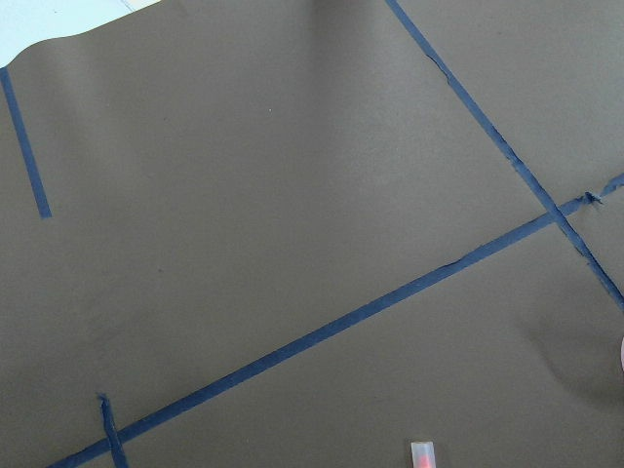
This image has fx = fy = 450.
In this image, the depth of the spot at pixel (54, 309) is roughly 0.38 m.
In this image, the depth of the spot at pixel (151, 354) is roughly 0.37 m.
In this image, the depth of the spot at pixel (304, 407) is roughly 0.35 m.
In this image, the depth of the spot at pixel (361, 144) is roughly 0.42 m.
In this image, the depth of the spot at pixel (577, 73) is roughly 0.44 m.
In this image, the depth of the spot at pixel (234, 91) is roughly 0.45 m.
